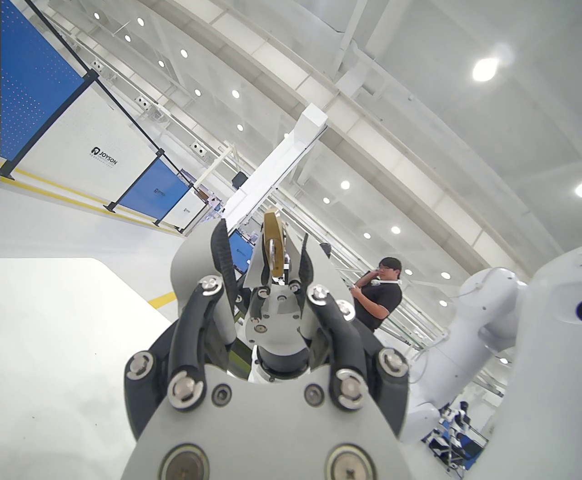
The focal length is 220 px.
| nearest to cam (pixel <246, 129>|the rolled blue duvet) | rolled blue duvet not visible |
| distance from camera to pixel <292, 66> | 17.5 ft |
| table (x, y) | <68, 318> |
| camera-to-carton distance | carton not visible |
